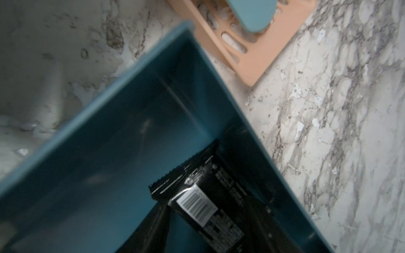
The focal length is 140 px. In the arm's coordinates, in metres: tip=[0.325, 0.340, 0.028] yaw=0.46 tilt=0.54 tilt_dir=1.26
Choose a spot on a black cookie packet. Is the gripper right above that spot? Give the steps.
Black cookie packet: pixel (205, 197)
Going straight down, the gripper lands at: (196, 194)
Offset right in the picture ≈ -0.001 m
Offset up in the picture ≈ 0.009 m (measured in the arm's xy plane; from this camera angle, the point appears below the landing spot)
Picture right, in the arm's axes = (cos(yaw), sin(yaw)) = (cos(0.46), sin(0.46)) = (0.896, 0.444)
Picture up, in the arm's axes = (-sin(yaw), cos(yaw)) = (-0.444, 0.896)
Move = offset right × picture right + offset up × picture up = -0.001 × (0.896, 0.444) + 0.009 × (-0.444, 0.896) = (-0.005, 0.008) m
New position = tip + move = (0.325, 0.340) + (-0.005, 0.008) = (0.320, 0.348) m
Distance to move = √((-0.005)² + 0.008²) = 0.009 m
Lined up (within 0.02 m)? 0.009 < 0.02, so yes
